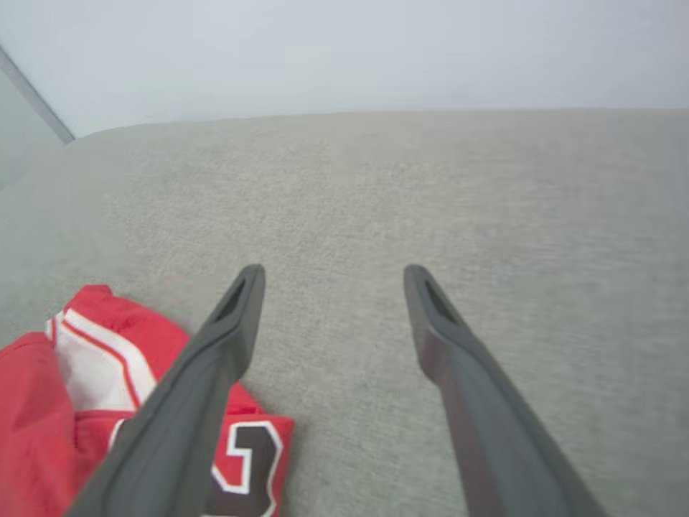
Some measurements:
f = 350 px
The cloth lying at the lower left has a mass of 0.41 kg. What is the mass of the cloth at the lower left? The cloth has a mass of 0.41 kg.
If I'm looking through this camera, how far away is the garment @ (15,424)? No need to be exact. Around 15 cm.
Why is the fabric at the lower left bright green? It's red, not green.
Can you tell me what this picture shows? A red garment with white and black details lies on a plain grey surface, with two dark gripper fingers reaching in from the bottom edge and a pale wall behind.
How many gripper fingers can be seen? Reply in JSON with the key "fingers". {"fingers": 2}
